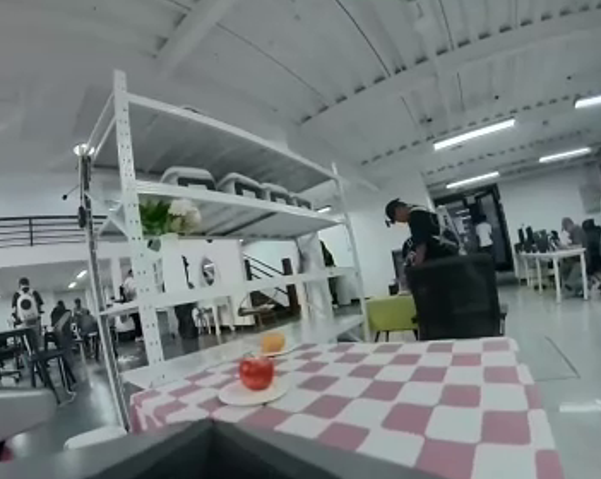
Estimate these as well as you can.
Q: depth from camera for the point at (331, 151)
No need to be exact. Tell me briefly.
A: In this image, the depth of the point at (331, 151) is roughly 14 feet.
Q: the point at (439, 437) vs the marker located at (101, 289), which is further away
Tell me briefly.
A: The camera can't see the marker from here.
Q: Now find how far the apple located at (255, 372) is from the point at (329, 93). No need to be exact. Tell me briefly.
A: The Euclidean distance from the point at (329, 93) to the apple located at (255, 372) measures 10 feet.
